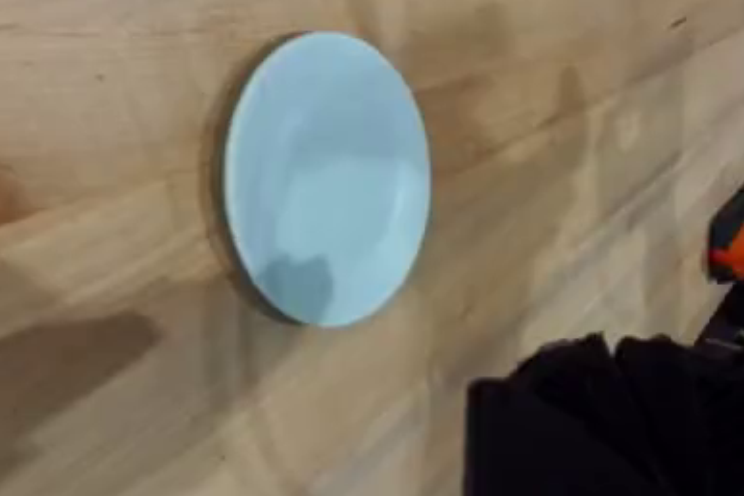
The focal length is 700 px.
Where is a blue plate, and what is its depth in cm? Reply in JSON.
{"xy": [325, 150], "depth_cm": 27.5}
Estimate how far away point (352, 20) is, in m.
0.29
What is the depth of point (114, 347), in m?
0.22
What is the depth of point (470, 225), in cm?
37.8
